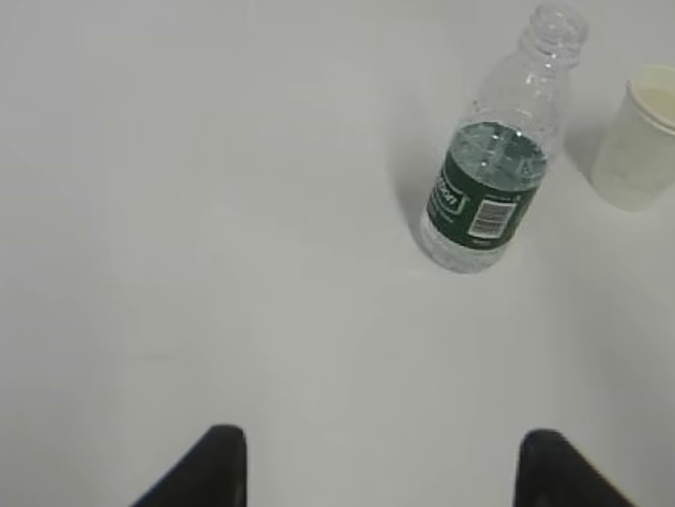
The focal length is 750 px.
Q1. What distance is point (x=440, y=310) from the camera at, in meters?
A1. 0.458 m or so.

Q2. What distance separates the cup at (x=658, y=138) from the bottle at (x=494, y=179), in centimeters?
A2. Around 15.1 cm.

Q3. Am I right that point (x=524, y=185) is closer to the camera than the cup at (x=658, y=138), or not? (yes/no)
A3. yes

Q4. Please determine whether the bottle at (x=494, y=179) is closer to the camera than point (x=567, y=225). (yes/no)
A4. yes

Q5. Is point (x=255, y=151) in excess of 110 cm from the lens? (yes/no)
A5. no

